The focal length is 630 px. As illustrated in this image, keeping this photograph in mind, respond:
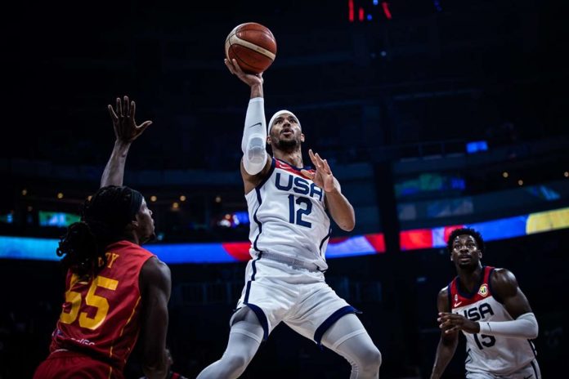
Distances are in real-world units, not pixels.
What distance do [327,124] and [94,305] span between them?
89.4ft

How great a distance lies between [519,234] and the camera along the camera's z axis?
2395cm

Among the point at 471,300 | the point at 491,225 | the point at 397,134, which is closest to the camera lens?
the point at 471,300

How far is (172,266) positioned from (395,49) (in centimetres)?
1447

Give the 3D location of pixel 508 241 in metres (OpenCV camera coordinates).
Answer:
(9.15, 2.12, 25.50)

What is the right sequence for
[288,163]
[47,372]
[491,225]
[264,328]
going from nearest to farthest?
[47,372], [264,328], [288,163], [491,225]

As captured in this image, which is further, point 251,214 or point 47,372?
point 251,214

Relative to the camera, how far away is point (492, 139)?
2538 cm

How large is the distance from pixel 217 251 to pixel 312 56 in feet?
38.3

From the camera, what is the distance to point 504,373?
5.72m

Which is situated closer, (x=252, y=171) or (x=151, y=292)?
(x=151, y=292)

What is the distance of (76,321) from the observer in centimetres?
283

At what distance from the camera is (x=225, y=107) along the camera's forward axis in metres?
24.9

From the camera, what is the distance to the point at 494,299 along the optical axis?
5.91 meters

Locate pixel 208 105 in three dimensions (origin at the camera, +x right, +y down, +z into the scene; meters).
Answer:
(-2.87, -3.19, 23.77)

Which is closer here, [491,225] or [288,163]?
[288,163]

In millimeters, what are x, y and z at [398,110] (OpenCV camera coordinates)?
(5447, -3768, 29859)

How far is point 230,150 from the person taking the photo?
27.7 metres

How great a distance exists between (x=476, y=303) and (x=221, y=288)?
16.6 metres

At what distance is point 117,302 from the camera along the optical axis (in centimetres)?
281

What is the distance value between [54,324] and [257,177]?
614 inches

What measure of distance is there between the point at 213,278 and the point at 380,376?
9619 millimetres

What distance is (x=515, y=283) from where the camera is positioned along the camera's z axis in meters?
5.80
